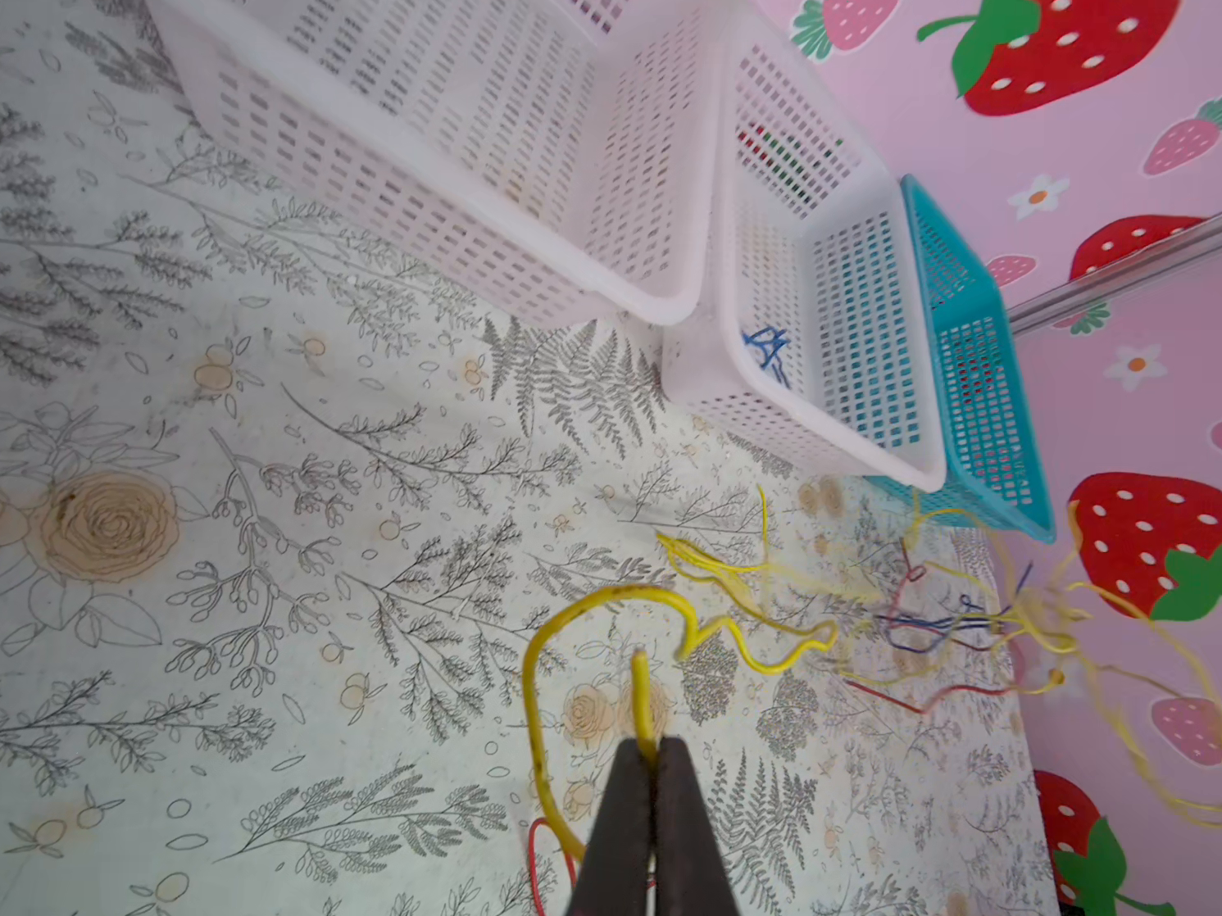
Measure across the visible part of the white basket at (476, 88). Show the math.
True span ~ 26.5 cm
Edges: (209, 131), (716, 131)
Span in pixels = 716 - 209 = 507 px
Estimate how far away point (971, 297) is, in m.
0.744
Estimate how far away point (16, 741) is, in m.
0.175
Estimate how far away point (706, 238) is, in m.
0.313
